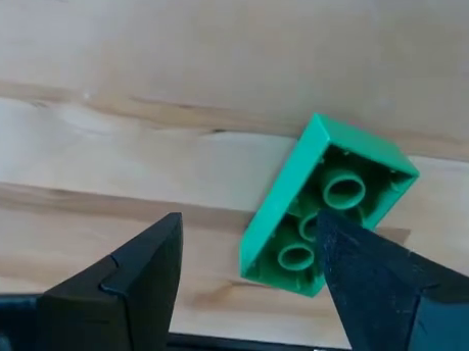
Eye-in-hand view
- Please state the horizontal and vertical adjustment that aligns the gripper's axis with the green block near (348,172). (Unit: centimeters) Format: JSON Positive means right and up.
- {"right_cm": 3.0, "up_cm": 1.7}
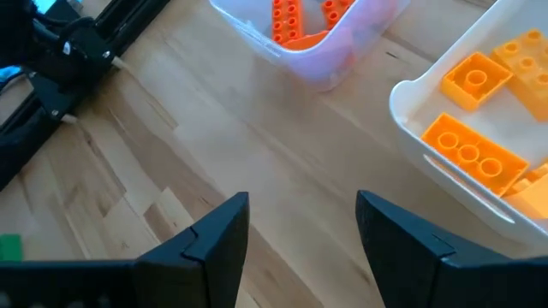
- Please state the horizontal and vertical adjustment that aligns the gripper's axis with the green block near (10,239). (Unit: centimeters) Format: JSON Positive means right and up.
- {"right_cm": -36.2, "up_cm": -17.5}
